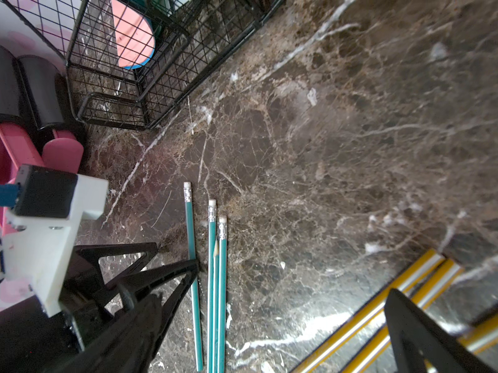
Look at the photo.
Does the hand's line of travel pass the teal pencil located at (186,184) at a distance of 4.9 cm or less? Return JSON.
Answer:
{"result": false}
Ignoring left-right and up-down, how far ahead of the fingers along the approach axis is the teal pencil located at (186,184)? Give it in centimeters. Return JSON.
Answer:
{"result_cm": 14.0}
